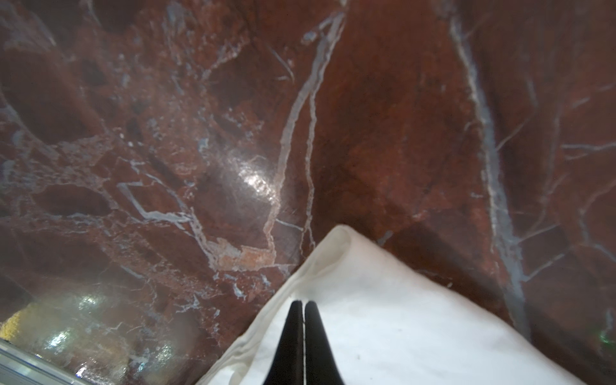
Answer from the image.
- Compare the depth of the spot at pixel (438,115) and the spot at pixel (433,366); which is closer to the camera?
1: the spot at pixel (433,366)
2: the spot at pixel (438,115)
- 2
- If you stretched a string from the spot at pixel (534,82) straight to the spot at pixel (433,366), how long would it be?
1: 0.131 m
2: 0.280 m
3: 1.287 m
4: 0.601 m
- 1
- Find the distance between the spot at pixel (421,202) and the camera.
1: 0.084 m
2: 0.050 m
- 1
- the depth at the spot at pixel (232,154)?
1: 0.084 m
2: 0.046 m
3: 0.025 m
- 1
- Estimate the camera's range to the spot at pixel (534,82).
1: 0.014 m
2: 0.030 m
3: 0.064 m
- 3
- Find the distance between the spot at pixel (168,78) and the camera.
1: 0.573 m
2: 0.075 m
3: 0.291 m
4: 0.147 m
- 2
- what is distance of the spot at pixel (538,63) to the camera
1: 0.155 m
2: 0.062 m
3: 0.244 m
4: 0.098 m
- 2
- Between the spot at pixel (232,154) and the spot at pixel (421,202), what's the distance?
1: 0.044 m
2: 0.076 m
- 2
